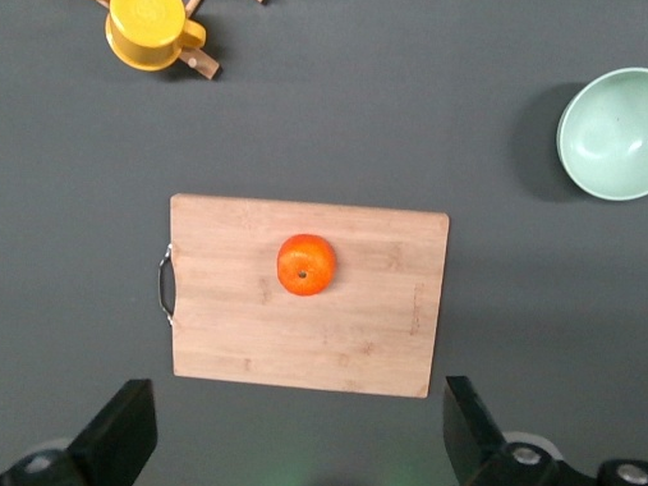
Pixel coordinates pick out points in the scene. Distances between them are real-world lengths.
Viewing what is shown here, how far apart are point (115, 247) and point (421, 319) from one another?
0.390 m

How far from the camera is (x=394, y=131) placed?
56.4 cm

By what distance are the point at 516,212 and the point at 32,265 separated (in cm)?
60.7

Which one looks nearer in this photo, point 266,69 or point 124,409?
point 124,409

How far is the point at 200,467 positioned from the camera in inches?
27.55

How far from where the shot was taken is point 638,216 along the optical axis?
1.872ft

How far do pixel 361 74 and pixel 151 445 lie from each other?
0.481 m

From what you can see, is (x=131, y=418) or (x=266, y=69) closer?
(x=131, y=418)

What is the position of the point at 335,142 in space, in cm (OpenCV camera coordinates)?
(1.3, -11.7, 57.2)

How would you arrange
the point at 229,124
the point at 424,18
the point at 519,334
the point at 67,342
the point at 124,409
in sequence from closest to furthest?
the point at 124,409 < the point at 424,18 < the point at 229,124 < the point at 519,334 < the point at 67,342

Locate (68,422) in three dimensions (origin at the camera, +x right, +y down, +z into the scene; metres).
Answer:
(-0.353, 0.248, 0.696)

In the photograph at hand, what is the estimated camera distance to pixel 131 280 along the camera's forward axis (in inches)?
24.98

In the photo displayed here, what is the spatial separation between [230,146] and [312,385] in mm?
318

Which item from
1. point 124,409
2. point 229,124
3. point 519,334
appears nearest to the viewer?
point 124,409

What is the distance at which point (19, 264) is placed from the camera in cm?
63.8

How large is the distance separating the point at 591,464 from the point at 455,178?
1.405 feet

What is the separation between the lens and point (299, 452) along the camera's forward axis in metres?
0.682

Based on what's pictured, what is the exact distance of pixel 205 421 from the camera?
0.680 meters

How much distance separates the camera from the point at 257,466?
0.693 metres

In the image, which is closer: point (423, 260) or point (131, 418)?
point (131, 418)

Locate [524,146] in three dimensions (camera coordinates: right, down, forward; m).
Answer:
(0.230, -0.111, 0.559)

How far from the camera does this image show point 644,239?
57.7 centimetres

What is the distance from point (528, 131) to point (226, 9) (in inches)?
14.44
